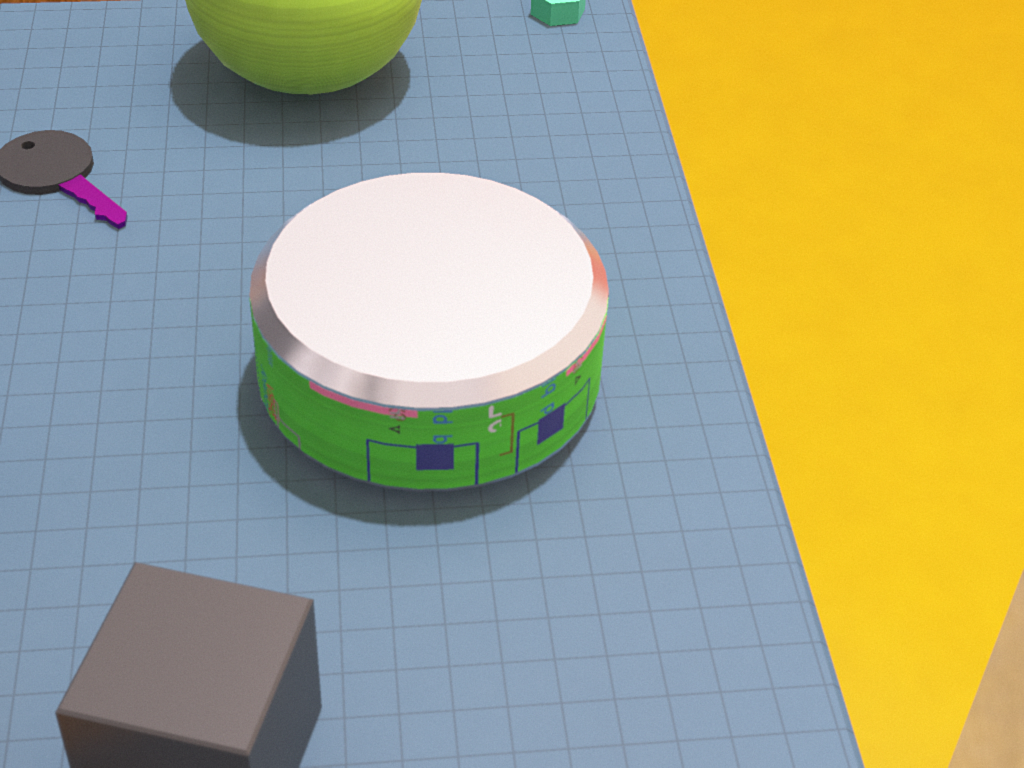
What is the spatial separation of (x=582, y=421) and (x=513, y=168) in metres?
0.111

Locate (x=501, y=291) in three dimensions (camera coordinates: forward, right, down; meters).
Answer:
(0.385, -0.002, -0.022)

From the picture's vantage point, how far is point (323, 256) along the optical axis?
1.285 feet

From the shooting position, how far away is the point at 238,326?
425 millimetres

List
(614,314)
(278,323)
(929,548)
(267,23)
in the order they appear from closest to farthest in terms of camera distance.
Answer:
(278,323)
(614,314)
(267,23)
(929,548)

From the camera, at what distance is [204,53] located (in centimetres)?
51.7

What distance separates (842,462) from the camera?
4.915 ft

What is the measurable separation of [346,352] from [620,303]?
0.316 feet

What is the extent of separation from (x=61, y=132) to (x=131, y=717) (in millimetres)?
236

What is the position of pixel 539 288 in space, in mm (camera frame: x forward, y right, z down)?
(386, 6, -22)

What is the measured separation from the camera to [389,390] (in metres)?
0.362

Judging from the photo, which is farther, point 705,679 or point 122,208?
point 122,208

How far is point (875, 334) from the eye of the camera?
5.340 feet

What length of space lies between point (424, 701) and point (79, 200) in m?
0.194

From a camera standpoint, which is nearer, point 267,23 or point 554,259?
point 554,259

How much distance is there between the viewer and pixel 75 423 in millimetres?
398

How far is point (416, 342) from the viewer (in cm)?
37.1
